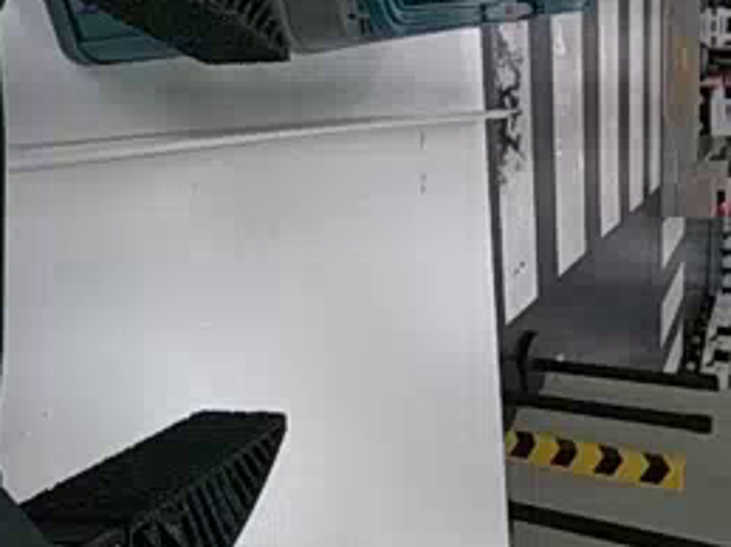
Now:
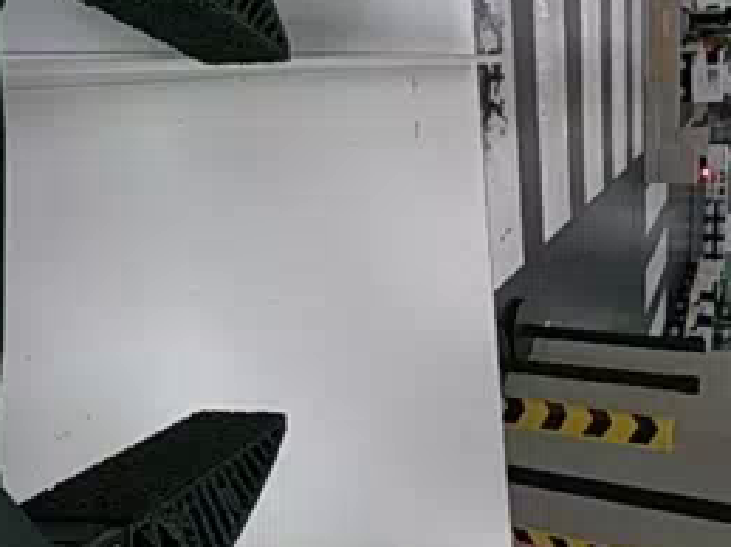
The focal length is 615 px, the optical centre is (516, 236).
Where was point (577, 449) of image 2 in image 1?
[585, 487]
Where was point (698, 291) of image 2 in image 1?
[715, 326]
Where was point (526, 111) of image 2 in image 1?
[542, 146]
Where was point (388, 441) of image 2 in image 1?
[386, 486]
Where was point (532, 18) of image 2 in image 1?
[549, 54]
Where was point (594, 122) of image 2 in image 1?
[610, 156]
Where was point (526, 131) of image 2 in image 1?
[542, 165]
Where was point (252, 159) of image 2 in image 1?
[262, 219]
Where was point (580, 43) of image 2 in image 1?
[597, 79]
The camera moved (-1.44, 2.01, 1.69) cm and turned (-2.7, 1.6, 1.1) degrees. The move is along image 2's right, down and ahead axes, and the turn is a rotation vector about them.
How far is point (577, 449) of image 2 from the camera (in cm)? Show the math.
Same point in image 1: (585, 487)
Lens distortion: small
Corrected for the turn = (585, 487) rotated by (2.7, -1.6, -1.1) degrees = (571, 452)
Parallax in x = 571 - 577 = -6 px, too small to triangulate
Estimated depth ≈ 261.9 cm
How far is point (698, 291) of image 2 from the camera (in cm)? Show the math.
Same point in image 1: (715, 326)
Lens distortion: small
Corrected for the turn = (715, 326) rotated by (2.7, -1.6, -1.1) degrees = (697, 292)
Parallax in x = 697 - 698 = -1 px, too small to triangulate
Estimated depth ≈ 1067.0 cm
